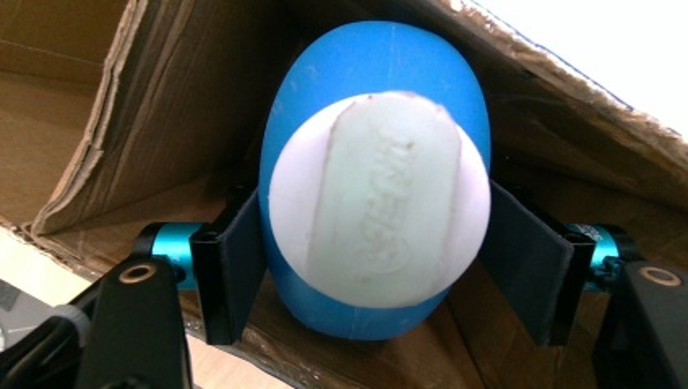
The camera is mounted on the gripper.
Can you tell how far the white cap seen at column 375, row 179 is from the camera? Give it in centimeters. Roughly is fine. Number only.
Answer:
6
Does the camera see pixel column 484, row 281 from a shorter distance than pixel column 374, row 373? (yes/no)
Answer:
No.
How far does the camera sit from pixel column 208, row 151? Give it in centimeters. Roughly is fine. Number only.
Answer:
16
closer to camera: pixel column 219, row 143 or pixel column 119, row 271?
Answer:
pixel column 119, row 271
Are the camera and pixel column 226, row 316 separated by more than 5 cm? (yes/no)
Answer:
Yes.
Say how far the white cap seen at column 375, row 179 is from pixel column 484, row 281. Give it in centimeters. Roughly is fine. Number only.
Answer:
14
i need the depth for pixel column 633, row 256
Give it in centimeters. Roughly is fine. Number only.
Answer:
7
